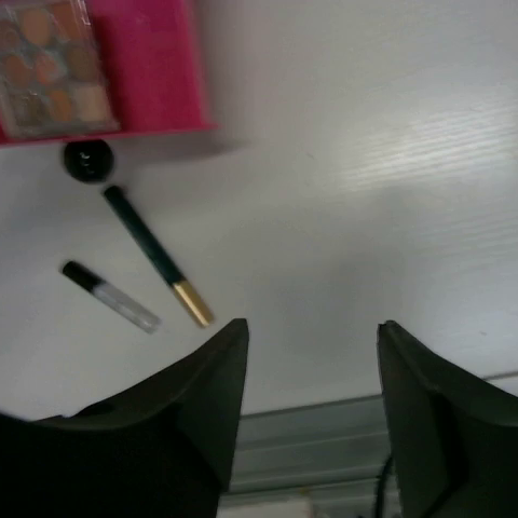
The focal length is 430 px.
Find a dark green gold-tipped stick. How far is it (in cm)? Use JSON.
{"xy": [148, 243], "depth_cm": 32.8}
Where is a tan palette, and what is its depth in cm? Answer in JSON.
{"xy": [36, 48], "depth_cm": 24.4}
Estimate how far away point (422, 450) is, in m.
0.086
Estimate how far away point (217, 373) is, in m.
0.097
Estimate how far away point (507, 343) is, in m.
0.310
